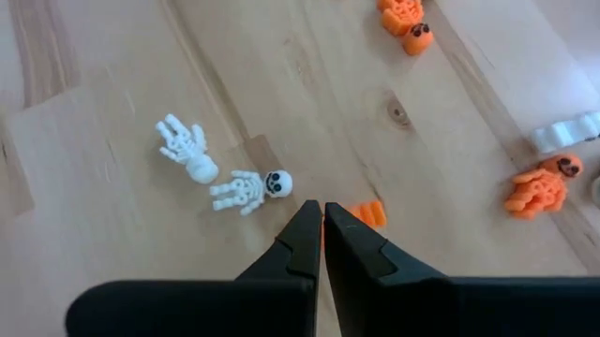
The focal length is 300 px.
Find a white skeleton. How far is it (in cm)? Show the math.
Position in the image: (245, 191)
Opposite edges: (210, 193), (290, 193)
Size in the image = 290 - 210 = 80 px
True size: about 3.4 cm
Depth = focal length * true size / size in the image = 300 * 3.4 / 80 = 12.8 cm
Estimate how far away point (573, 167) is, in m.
0.13
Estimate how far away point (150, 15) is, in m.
0.16
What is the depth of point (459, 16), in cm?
15.2
